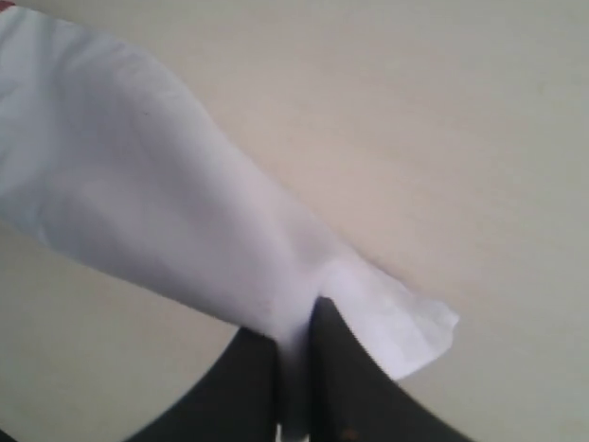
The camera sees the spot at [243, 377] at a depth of 8.1 cm.
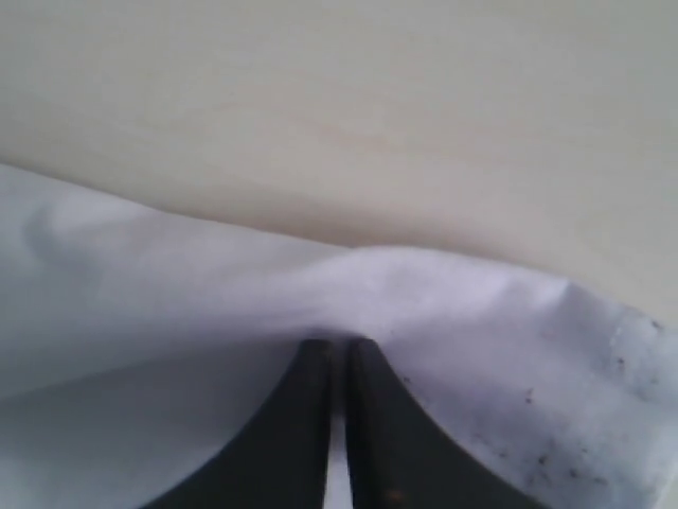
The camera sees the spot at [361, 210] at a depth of 12.8 cm.
